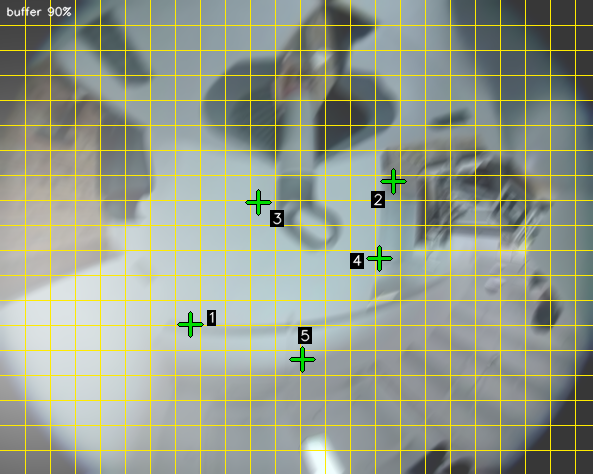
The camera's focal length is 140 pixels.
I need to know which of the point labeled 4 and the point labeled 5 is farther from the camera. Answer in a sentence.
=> Of the point labeled 4 and the point labeled 5, the more distant from the viewpoint is the point labeled 4.
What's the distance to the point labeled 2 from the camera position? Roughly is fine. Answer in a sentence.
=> Relative to the camera, the point labeled 2 sits at a depth of 2.6 meters.
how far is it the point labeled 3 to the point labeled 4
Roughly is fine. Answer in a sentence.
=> Going straight from the point labeled 3 to the point labeled 4 covers 4.1 meters.
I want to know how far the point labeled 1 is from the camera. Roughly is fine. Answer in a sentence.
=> The point labeled 1 lies at roughly 1.0 meters from the camera.
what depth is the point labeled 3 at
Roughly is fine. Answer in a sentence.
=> The depth of the point labeled 3 is 1.1 meters.
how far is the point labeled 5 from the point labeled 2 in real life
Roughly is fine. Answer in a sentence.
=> The actual distance between the point labeled 2 and the point labeled 5 is close to 3.6 meters.
